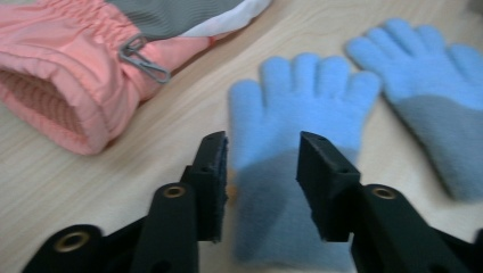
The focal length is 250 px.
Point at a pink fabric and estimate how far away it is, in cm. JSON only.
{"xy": [74, 91], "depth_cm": 9.8}
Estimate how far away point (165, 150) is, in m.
0.142
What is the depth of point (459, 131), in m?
0.139
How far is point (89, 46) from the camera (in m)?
0.112
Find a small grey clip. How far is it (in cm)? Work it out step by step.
Location: (130, 48)
Opposite edges: (128, 41), (156, 81)
Size in pixels = sqrt((156 - 128)**2 + (81 - 41)**2) = 49 px
True size ~ 2.4 cm
Distance from the camera = focal length * true size / size in pixels = 250 * 2.4 / 49 = 12.2 cm
